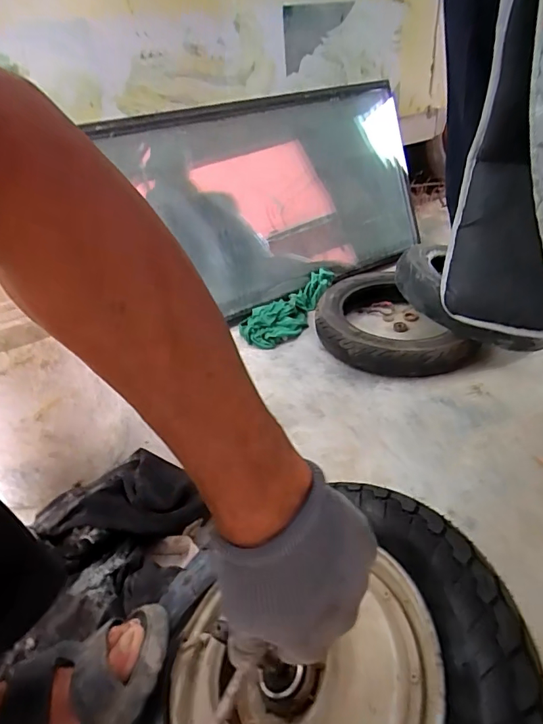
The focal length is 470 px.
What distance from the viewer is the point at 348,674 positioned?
1.222 ft

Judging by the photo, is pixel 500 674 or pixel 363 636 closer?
pixel 500 674

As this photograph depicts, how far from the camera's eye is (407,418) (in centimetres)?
85.8

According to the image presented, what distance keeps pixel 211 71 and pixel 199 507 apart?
0.957 meters

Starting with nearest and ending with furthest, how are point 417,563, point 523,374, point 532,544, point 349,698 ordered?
1. point 349,698
2. point 417,563
3. point 532,544
4. point 523,374

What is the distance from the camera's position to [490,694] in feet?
1.038

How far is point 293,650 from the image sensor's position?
270 millimetres

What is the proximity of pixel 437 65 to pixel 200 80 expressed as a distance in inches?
32.21

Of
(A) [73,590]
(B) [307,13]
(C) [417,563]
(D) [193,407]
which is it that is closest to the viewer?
(D) [193,407]

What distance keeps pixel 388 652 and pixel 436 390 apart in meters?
0.623

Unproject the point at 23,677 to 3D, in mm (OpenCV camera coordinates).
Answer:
(-237, 302, 449)

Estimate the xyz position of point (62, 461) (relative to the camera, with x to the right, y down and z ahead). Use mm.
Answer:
(-314, 149, 705)

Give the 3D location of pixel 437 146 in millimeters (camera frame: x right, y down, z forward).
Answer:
(572, -744, 1622)

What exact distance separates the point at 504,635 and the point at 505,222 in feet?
1.831

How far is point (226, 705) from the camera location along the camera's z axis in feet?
1.094

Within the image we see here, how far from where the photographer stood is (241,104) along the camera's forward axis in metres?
1.095

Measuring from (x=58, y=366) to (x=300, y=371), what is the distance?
50.6 centimetres

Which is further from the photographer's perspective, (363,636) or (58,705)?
(58,705)

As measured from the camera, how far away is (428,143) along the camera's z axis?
5.303ft

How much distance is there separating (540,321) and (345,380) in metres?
0.383

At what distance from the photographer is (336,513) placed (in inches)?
10.81

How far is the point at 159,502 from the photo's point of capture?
2.179 feet

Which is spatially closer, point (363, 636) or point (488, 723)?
point (488, 723)
